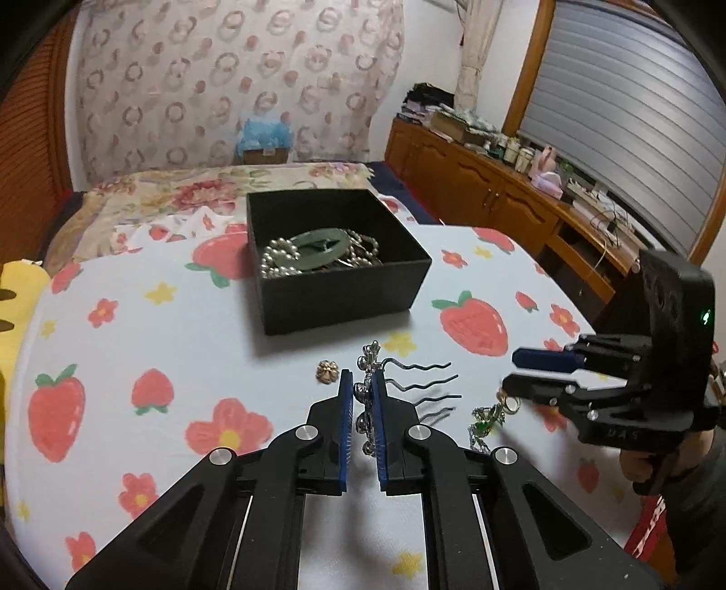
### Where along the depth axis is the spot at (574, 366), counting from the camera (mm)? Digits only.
166

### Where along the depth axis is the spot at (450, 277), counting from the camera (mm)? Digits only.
297

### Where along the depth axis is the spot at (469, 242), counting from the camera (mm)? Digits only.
369

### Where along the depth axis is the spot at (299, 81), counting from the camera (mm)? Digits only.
1383

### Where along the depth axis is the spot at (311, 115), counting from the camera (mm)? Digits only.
1598

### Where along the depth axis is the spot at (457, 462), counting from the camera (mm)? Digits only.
65

